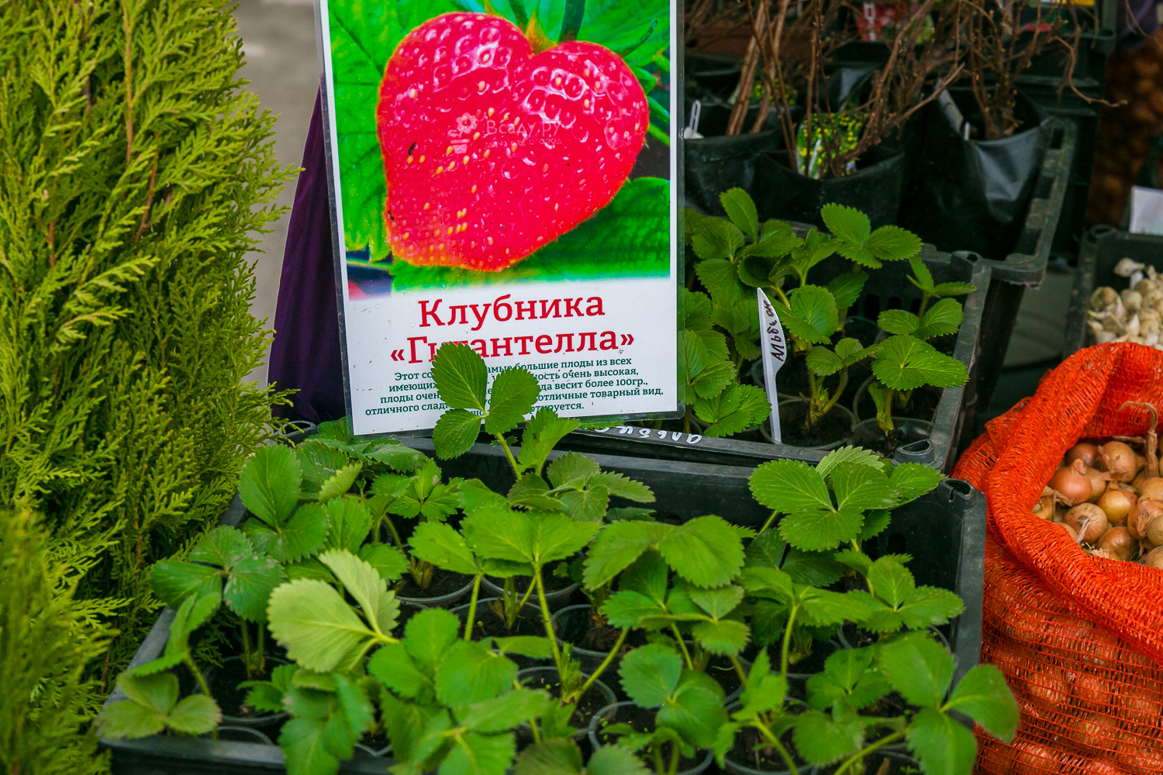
What distance separates the white plastic plant label located at <771, 356> from the camera, in centimeters? Leave out the unit.
Answer:
104.6
Distance of the plant stem located at <546, 619> from camera < 160 cm?
Answer:
Yes.
Is it the surface at <571, 301> or the pale green young leaf located at <316, 625> that's farther from the camera?
Answer:
surface at <571, 301>
